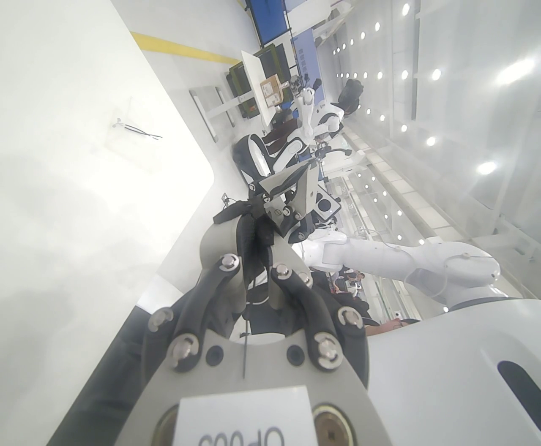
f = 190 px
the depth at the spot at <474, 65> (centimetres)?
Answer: 325.4
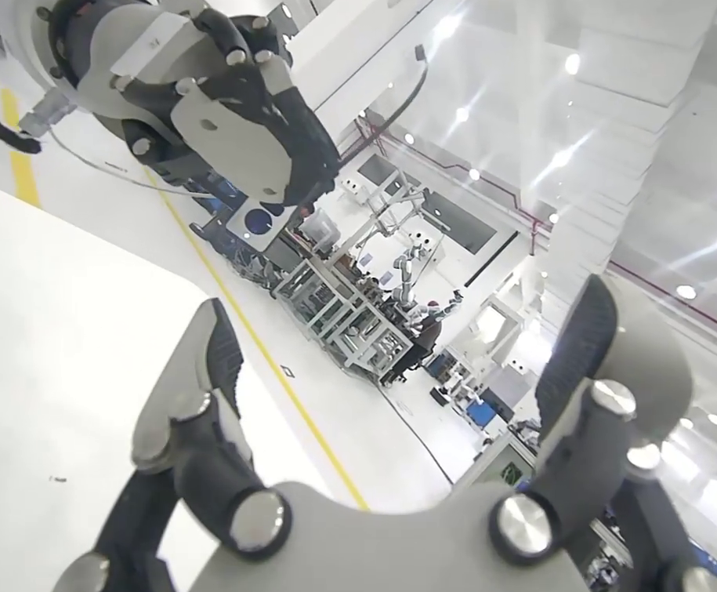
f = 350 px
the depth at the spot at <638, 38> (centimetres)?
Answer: 258.2
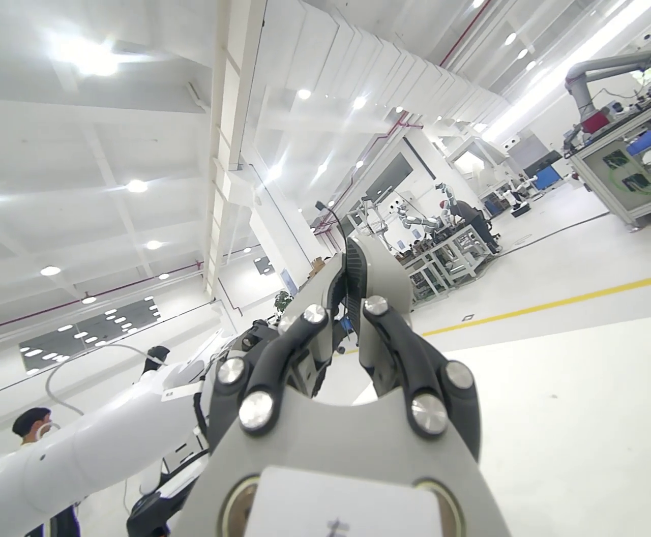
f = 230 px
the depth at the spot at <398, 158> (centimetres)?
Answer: 636.4
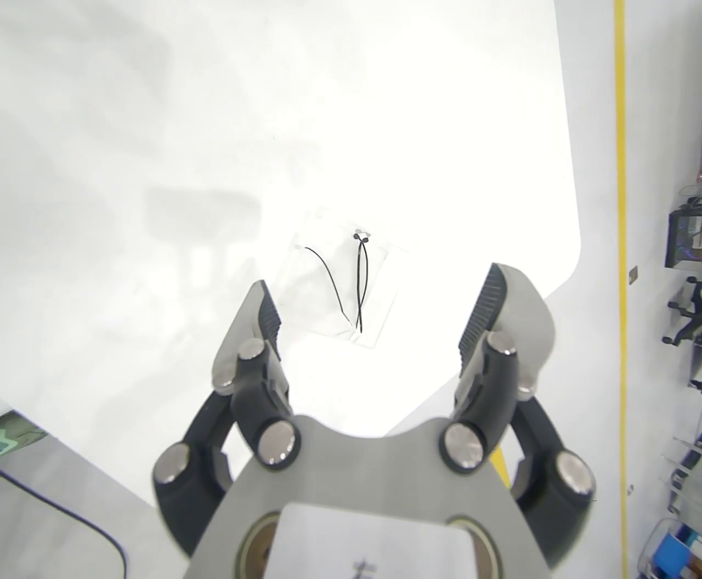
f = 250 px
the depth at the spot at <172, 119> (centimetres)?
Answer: 16.4
